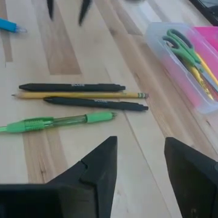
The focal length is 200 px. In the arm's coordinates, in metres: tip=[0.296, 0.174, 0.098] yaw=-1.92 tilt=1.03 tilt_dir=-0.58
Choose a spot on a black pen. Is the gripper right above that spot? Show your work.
Black pen: at (71, 86)
Spot straight below the gripper: (91, 194)
Gap right in the image ≈ -0.041 m
Gap up in the image ≈ 0.134 m
Image right, in the arm's axes = (cos(yaw), sin(yaw)) = (cos(-1.92), sin(-1.92)) = (-0.342, -0.940)
Image up, in the arm's axes = (-sin(yaw), cos(yaw)) = (0.940, -0.342)
Move = gap right · image right + gap up · image up = -0.041 · (-0.342, -0.940) + 0.134 · (0.940, -0.342) = (0.140, -0.007) m
Target = tip + move = (0.296, 0.174) + (0.140, -0.007) = (0.436, 0.167) m
Length of the move = √(0.140² + (-0.007)²) = 0.140 m
Lined up (within 0.02 m)? 0.140 ≥ 0.02, so no
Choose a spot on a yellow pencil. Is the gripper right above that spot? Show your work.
Yellow pencil: at (80, 94)
Spot straight below the gripper: (91, 194)
Gap right in the image ≈ -0.027 m
Gap up in the image ≈ 0.125 m
Image right, in the arm's axes = (cos(yaw), sin(yaw)) = (cos(-1.92), sin(-1.92)) = (-0.342, -0.940)
Image up, in the arm's axes = (-sin(yaw), cos(yaw)) = (0.940, -0.342)
Move = gap right · image right + gap up · image up = -0.027 · (-0.342, -0.940) + 0.125 · (0.940, -0.342) = (0.127, -0.017) m
Target = tip + move = (0.296, 0.174) + (0.127, -0.017) = (0.423, 0.157) m
Length of the move = √(0.127² + (-0.017)²) = 0.128 m
Lined up (within 0.02 m)? 0.128 ≥ 0.02, so no
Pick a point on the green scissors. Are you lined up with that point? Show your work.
Green scissors: at (182, 49)
Spot straight below the gripper: (91, 194)
Gap right in the image ≈ 0.157 m
Gap up in the image ≈ 0.291 m
Image right, in the arm's axes = (cos(yaw), sin(yaw)) = (cos(-1.92), sin(-1.92)) = (-0.342, -0.940)
Image up, in the arm's axes = (-sin(yaw), cos(yaw)) = (0.940, -0.342)
Move = gap right · image right + gap up · image up = 0.157 · (-0.342, -0.940) + 0.291 · (0.940, -0.342) = (0.220, -0.247) m
Target = tip + move = (0.296, 0.174) + (0.220, -0.247) = (0.516, -0.073) m
Length of the move = √(0.220² + (-0.247)²) = 0.331 m
Lined up (within 0.02 m)? 0.331 ≥ 0.02, so no
